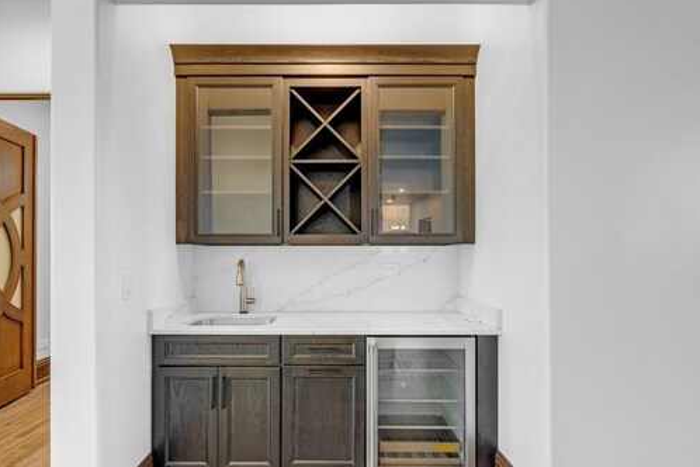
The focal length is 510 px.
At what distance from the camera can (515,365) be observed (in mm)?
2511

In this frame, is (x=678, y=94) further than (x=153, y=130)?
No

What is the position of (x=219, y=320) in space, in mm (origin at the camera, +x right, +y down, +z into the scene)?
(-838, 556, 3231)

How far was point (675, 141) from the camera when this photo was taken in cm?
216

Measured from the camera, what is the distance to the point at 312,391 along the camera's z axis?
275 centimetres

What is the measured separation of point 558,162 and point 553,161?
25 mm

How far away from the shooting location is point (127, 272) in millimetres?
2369

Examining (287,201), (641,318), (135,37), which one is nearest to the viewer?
(641,318)

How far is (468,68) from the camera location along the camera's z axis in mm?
3172

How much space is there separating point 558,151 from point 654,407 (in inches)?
43.7

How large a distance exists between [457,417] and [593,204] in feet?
4.54

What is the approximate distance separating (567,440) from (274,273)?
6.72ft

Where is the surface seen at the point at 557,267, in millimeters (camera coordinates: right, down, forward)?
(845, 142, 2109)

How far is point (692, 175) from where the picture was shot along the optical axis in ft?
7.07

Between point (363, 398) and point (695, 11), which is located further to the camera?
point (363, 398)

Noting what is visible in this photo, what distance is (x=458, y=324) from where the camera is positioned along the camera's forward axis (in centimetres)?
290

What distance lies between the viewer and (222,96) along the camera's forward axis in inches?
123

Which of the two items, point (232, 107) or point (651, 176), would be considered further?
point (232, 107)

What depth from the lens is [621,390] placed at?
2.09 metres

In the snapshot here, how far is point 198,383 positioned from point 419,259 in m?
1.65

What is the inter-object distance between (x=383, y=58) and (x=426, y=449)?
230cm

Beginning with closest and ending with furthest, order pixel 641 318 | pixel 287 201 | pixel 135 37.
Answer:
1. pixel 641 318
2. pixel 135 37
3. pixel 287 201

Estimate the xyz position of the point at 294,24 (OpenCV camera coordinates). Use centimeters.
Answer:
(-36, -132, 326)
